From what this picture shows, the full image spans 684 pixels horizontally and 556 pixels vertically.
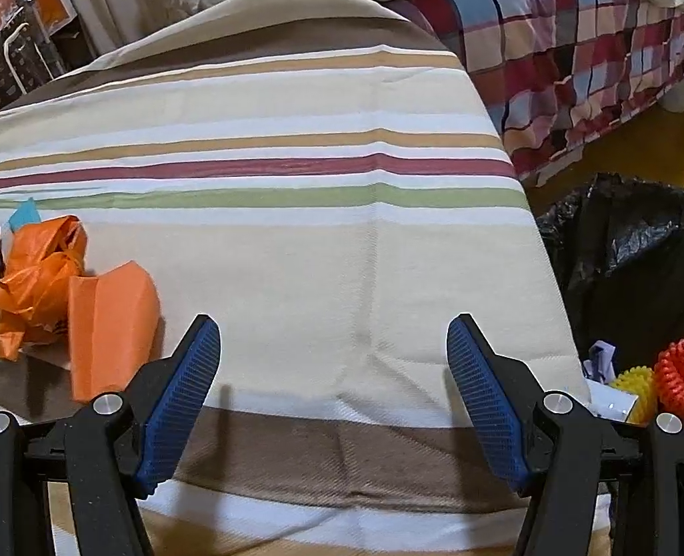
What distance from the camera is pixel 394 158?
189mm

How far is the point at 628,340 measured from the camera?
0.285m

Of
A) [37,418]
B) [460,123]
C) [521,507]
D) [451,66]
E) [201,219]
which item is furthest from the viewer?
[451,66]

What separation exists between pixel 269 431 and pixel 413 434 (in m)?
0.045

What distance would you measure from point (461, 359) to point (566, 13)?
61.7 cm

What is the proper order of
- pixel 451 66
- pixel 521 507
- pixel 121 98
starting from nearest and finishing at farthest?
1. pixel 521 507
2. pixel 451 66
3. pixel 121 98

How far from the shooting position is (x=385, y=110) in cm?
21.3

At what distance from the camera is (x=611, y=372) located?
282mm

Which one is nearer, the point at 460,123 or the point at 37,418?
the point at 37,418

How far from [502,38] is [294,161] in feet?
1.330

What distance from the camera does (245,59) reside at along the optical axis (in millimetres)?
269

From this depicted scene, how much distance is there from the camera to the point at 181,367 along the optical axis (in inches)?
3.39

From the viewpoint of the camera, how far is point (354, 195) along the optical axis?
17.8 centimetres

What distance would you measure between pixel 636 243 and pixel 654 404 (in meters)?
0.128

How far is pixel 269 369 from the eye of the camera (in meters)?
0.136

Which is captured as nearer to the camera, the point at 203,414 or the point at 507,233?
the point at 203,414

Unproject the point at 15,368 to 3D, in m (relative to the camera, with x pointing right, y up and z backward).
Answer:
(-0.148, -0.048, -0.142)

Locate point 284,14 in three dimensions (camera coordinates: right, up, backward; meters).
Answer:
(-0.044, 0.196, -0.261)

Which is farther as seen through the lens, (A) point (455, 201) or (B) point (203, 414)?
(A) point (455, 201)

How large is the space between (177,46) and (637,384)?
1.496ft

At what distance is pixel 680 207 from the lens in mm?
248

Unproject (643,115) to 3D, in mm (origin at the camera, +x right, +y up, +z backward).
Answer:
(1127, 550, -1129)

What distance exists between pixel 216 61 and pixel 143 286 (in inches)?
8.52
